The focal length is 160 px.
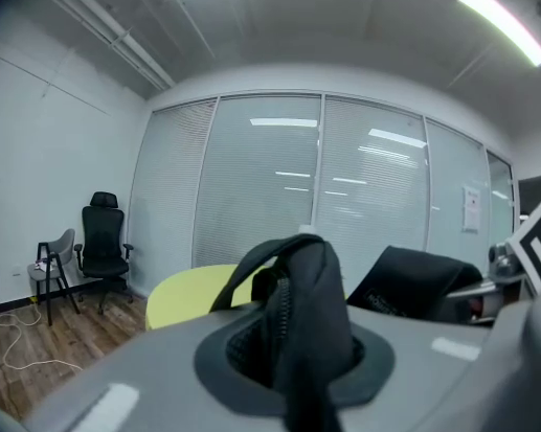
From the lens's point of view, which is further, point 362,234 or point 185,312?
point 362,234

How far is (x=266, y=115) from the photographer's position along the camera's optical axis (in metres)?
1.413

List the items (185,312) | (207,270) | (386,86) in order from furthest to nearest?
1. (386,86)
2. (207,270)
3. (185,312)

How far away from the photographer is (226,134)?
1476 mm

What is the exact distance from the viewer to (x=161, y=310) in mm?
503

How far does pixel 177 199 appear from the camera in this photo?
60.69 inches

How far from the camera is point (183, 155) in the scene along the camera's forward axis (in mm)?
1564

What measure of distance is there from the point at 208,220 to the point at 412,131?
2229mm

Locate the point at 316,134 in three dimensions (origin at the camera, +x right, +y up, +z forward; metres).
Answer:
(0.409, 0.748, 1.308)

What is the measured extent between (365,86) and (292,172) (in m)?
1.290

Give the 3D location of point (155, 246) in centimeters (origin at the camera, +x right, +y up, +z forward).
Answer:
(-131.1, -33.7, 158.2)

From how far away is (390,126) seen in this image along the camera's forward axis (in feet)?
3.869

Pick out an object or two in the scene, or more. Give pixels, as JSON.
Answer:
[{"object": "sheet", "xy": [467, 208]}]

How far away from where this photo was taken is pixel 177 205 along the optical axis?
5.041 feet

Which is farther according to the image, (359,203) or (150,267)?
(150,267)

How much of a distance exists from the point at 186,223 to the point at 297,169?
1.185 meters

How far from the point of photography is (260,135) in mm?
1408

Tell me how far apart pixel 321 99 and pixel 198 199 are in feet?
5.131
